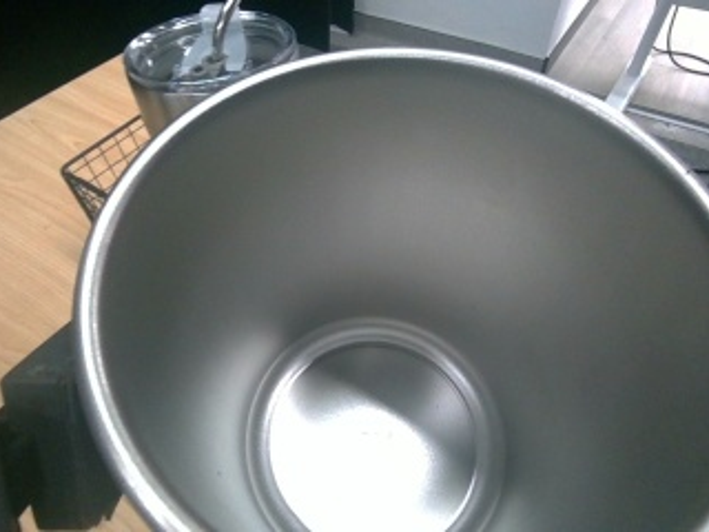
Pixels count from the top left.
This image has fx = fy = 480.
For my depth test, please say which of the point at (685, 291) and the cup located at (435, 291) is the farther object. cup located at (435, 291)
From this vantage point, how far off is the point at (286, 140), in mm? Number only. 90
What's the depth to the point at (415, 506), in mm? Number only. 104
